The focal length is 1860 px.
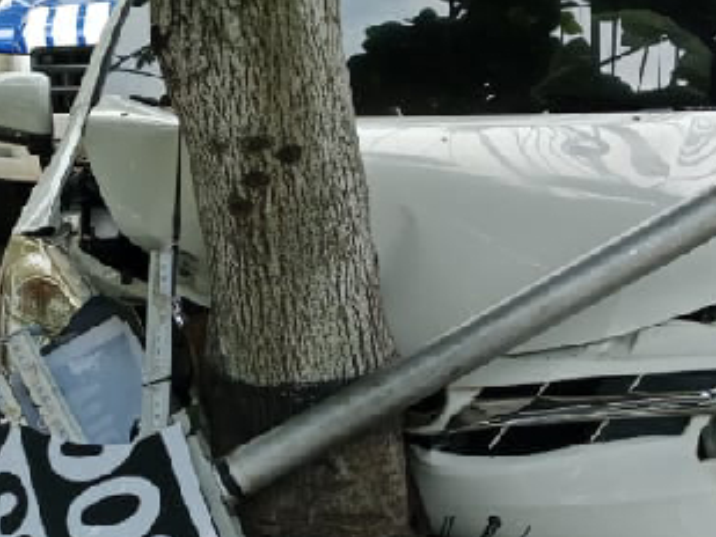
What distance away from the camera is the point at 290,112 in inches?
134

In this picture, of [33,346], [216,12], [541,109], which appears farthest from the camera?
[541,109]

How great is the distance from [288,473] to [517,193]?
802 millimetres

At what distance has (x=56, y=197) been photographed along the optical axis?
4667mm

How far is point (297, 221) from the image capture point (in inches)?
136

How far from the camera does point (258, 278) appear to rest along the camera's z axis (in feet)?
11.5

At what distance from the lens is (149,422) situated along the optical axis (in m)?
3.77

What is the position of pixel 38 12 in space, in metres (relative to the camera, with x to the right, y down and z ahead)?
(-1.76, -1.41, 10.24)

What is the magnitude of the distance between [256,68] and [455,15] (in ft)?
5.90

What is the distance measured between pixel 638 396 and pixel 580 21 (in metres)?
1.64

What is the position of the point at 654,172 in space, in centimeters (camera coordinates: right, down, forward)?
(63, -20, 400)

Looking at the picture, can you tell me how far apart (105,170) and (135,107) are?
0.57 metres

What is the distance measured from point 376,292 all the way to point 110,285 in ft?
3.14

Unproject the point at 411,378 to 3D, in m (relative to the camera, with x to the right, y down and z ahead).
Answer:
(0.10, 0.21, 3.51)

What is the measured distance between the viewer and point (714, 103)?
15.8 feet

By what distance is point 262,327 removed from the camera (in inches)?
140

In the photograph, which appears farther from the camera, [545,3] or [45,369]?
[545,3]

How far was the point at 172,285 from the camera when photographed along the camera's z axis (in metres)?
3.88

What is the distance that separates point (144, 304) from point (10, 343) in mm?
364

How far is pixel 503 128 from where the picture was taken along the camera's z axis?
4325 mm

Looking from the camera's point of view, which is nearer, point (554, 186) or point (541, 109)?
point (554, 186)

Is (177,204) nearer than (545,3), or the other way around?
(177,204)

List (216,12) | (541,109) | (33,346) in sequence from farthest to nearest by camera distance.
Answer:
1. (541,109)
2. (33,346)
3. (216,12)
